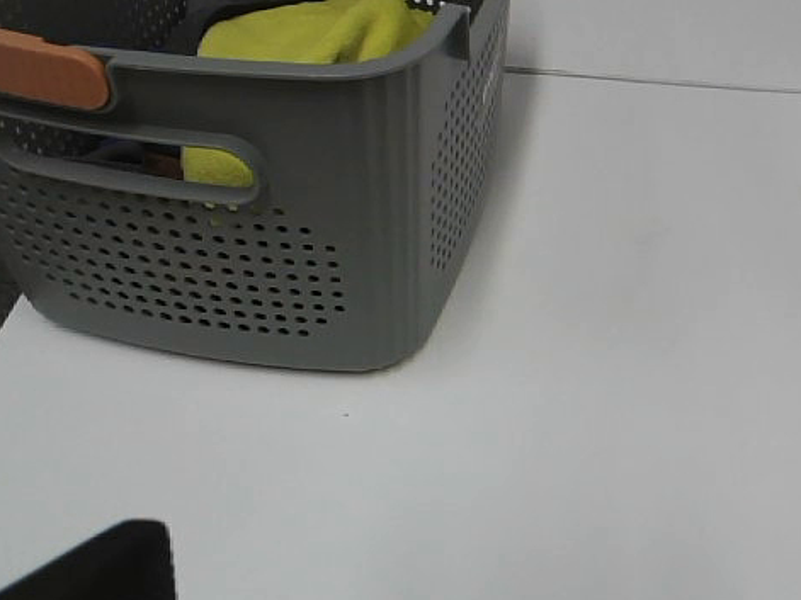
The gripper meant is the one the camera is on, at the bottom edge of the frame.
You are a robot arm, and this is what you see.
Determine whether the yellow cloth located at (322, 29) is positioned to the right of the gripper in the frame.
no
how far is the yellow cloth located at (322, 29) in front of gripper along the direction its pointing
16.6 in from the fingertips.
